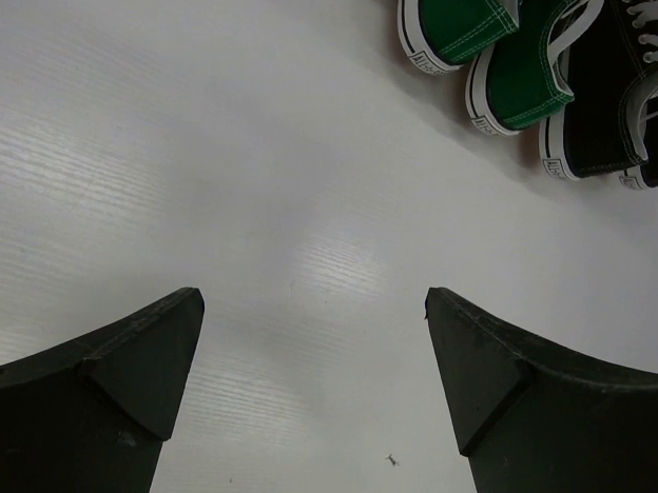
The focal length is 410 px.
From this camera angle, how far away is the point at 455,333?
0.396 feet

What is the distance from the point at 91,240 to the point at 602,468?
268 millimetres

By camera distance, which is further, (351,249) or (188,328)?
(351,249)

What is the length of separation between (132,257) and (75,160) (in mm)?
66

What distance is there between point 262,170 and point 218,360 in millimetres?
138

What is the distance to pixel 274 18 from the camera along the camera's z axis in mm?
301

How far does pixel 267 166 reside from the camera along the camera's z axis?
0.300 m

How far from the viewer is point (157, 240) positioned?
267 millimetres

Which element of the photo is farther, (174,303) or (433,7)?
(433,7)

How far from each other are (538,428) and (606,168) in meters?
0.358

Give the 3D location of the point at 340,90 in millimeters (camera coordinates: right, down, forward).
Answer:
(9, -123, 326)

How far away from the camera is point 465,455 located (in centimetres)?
11.4

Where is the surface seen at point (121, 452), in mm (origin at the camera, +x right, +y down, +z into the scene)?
(-48, 47, 93)

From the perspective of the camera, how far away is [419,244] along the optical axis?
0.364 m

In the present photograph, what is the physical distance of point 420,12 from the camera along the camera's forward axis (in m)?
0.294

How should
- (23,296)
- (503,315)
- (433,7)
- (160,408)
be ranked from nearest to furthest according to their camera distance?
(160,408) → (23,296) → (433,7) → (503,315)

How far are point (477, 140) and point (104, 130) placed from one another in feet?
1.034

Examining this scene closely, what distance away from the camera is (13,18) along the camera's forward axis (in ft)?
0.760

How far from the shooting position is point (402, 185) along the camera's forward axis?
0.355m

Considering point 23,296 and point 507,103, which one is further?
point 507,103

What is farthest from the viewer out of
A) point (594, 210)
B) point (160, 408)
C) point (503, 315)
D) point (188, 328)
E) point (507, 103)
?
point (594, 210)

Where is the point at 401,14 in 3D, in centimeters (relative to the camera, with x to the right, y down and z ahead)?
(5.4, -17.3, 30.7)

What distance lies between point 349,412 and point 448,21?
0.993 ft
